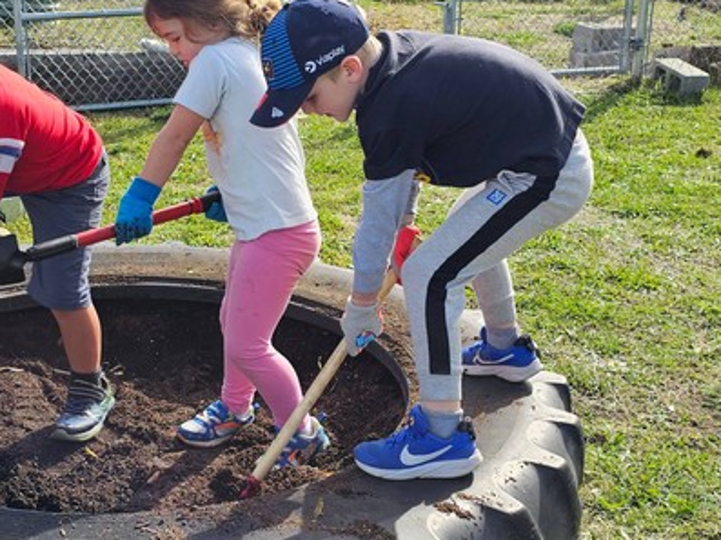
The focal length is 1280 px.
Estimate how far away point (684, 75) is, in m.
8.867
